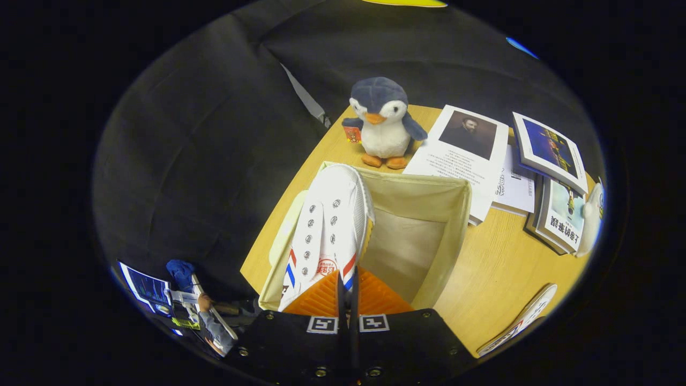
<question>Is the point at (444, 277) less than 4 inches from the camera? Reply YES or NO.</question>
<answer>NO</answer>
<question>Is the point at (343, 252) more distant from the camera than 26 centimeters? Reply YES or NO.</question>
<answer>NO</answer>
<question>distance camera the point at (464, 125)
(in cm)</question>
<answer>Roughly 29.1 centimeters.</answer>
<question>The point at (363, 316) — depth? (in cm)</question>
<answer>6.7 centimeters.</answer>
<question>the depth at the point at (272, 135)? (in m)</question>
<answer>It's about 0.733 meters away.</answer>
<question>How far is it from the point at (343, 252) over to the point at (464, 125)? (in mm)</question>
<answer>I get 383 millimeters.</answer>
